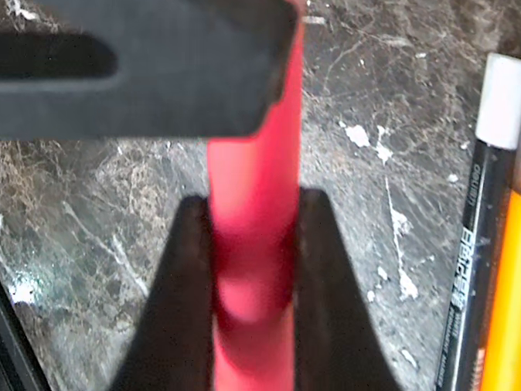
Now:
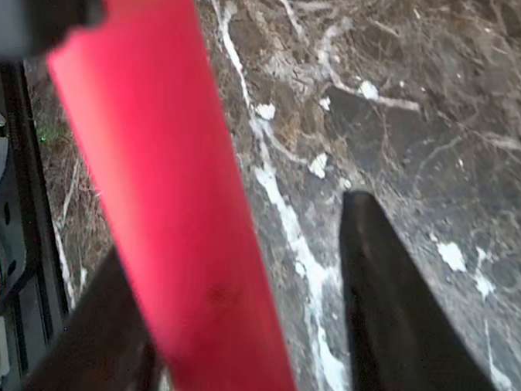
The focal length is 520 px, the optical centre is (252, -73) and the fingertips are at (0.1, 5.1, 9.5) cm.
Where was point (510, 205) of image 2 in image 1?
[402, 89]
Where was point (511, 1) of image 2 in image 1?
out of view
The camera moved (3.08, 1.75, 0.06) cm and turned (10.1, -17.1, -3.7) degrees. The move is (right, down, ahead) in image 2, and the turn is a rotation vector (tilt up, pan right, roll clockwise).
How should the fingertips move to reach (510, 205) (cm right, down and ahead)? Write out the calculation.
In image 1: (402, 89)
Lens distortion: small
Corrected for the turn = (402, 89) rotated by (-10.1, 17.1, 3.7) degrees = (597, 250)
Parallax in x = 597 − 510 = 87 px
Pixels from centre = 597 − 252 = 345 px
Depth = (focal length × move right − pixels from centre × move ahead) / parallax = (520 × 3.08 − 345 × 0.06) / 87 = (1601.6 − 20.7) / 87 = 1580.9 / 87 = 18.2 cm
Right of the camera ≈ 9.0 cm
Down from the camera ≈ 9.1 cm
From the fingertips = (right, down, depth) − fingertips = (9.0, 9.1, 18.2) − (0.1, 5.1, 9.5) = (8.9, 4.0, 8.7) cm
Would closing now pinch that exact spot? no
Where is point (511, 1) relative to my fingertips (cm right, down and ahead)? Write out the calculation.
In image 1: out of view, so can't triangulate
Depth by eye ≈ 20.4 cm
Right of the camera ≈ 10.2 cm
Down from the camera ≈ 2.7 cm
From the fingertips = (right, down, depth) − fingertips = (10.2, 2.7, 20.4) − (0.1, 5.1, 9.5) = (10.1, -2.4, 10.9) cm
Would closing now pinch that exact spot? no
